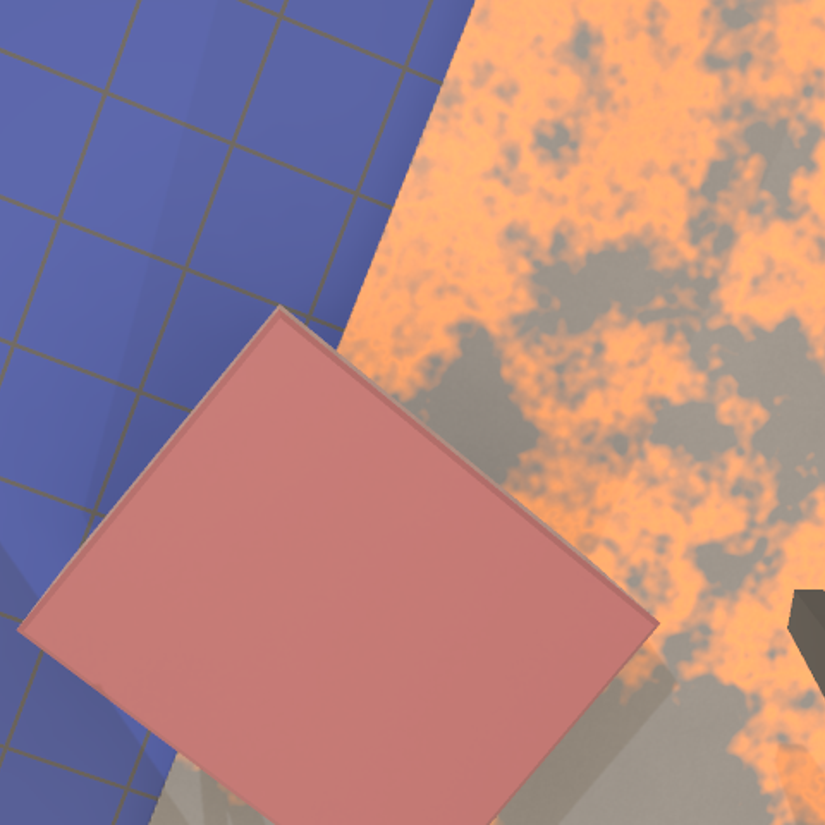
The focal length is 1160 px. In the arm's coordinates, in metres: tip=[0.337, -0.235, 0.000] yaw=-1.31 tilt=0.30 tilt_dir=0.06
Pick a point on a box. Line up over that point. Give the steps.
Box: at (336, 604)
Going straight down, the gripper lands at: (314, 516)
Error right in the image ≈ 0.003 m
Error up in the image ≈ -0.012 m
Image right, in the arm's axes = (cos(yaw), sin(yaw)) = (cos(-1.31), sin(-1.31)) = (0.258, -0.966)
Image up, in the arm's axes = (-sin(yaw), cos(yaw)) = (0.966, 0.258)
Move = error right * image right + error up * image up = 0.003 * (0.258, -0.966) + (-0.012) * (0.966, 0.258) = (-0.011, -0.006) m
Goal = tip + move = (0.337, -0.235) + (-0.011, -0.006) = (0.326, -0.241) m
Distance to move = sqrt((-0.011)^2 + (-0.006)^2) = 0.013 m
Lined up before moving (within 0.02 m)? 0.013 < 0.02, so yes
